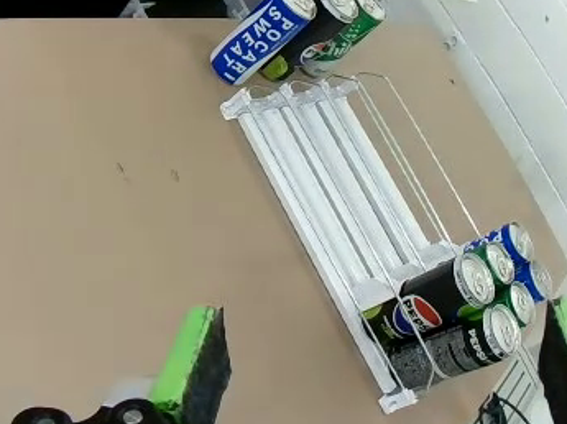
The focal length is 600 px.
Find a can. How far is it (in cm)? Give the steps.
Location: (285, 15)
Opposite edges: (247, 18), (278, 49)
Apparent size = √((278 − 247)² + (49 − 18)²) = 44 px
Physical size ≈ 4.8 cm
Distance from the camera = focal length × physical size / apparent size = 600 × 4.8 / 44 = 65.5 cm
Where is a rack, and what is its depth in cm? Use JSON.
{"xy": [324, 140], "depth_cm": 73.8}
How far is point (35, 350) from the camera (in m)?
0.381
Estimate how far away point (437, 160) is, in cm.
93.0
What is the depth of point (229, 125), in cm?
64.3
